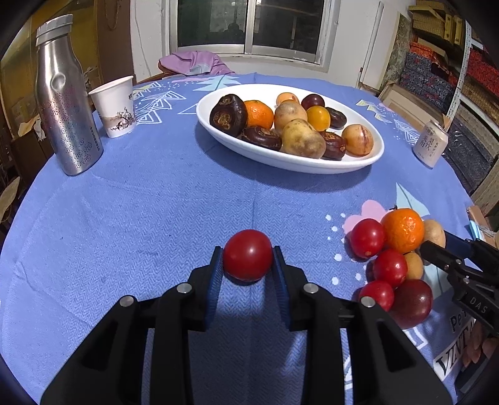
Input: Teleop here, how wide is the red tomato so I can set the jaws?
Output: 3.0 cm
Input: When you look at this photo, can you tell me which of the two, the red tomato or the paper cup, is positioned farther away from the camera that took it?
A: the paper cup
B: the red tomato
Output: A
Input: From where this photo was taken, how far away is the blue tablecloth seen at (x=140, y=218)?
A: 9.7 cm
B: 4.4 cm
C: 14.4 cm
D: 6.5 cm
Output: C
